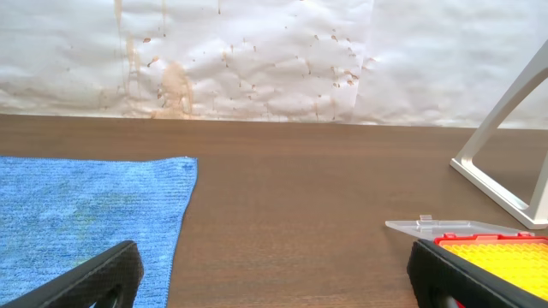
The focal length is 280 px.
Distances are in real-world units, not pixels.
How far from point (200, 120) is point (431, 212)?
467mm

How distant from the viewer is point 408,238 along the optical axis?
344mm

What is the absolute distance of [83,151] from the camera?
18.39 inches

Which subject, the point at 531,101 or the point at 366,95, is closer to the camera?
the point at 366,95

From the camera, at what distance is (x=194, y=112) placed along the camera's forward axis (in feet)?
1.996

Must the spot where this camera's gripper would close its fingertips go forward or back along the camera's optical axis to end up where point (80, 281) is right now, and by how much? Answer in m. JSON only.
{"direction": "back", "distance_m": 0.025}

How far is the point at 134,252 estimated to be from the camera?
9.6 cm

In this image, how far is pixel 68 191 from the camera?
0.368 meters

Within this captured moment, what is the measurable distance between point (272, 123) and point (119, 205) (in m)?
0.362

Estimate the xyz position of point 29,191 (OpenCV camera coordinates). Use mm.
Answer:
(-315, 47, 362)

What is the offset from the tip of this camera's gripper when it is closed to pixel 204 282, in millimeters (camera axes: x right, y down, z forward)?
(-63, 89, 174)

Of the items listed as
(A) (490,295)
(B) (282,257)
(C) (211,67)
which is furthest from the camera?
(C) (211,67)

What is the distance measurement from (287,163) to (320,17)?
0.991ft

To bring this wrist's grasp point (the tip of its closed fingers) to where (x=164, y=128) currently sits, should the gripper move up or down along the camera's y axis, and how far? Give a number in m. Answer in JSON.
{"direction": "up", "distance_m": 0.090}

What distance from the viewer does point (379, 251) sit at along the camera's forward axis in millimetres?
321

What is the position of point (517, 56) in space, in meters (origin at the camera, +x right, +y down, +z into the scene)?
(0.560, -0.223, 0.620)

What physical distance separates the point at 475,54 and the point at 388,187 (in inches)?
16.63

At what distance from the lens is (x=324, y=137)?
1.898 feet

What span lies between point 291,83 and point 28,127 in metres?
0.525

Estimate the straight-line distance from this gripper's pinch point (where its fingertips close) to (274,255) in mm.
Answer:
223

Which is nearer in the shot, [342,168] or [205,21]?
[342,168]

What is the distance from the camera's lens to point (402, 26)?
1.859 ft

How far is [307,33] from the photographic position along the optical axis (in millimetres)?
555

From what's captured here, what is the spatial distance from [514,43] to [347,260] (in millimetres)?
652

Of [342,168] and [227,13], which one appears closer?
[342,168]

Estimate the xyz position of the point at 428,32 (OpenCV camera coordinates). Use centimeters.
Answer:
(33.6, -25.9, 57.8)

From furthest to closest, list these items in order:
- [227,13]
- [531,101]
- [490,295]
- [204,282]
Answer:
1. [531,101]
2. [227,13]
3. [204,282]
4. [490,295]
